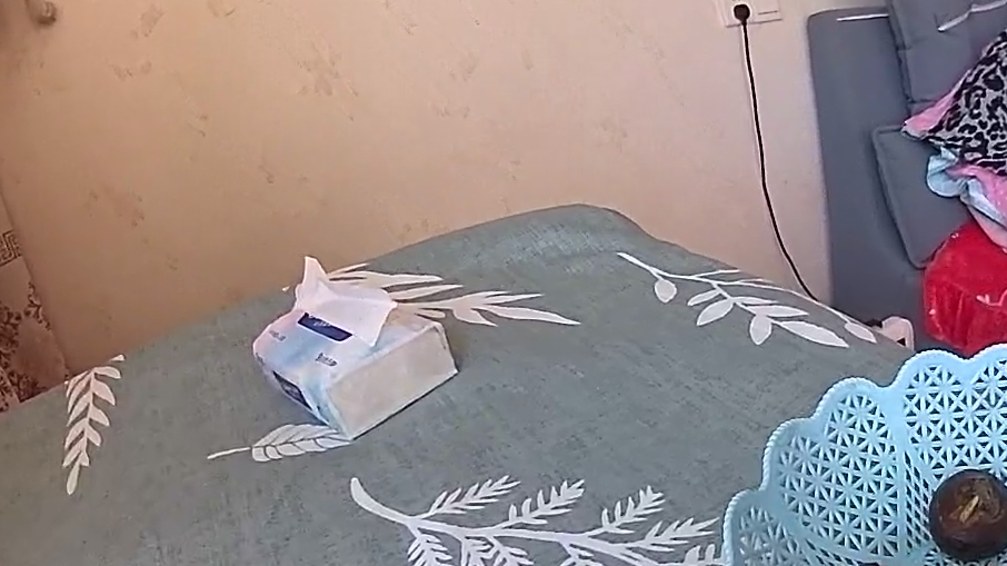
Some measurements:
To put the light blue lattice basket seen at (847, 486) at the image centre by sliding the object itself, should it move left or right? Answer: Left.
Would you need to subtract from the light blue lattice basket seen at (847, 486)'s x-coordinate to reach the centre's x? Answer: Yes.
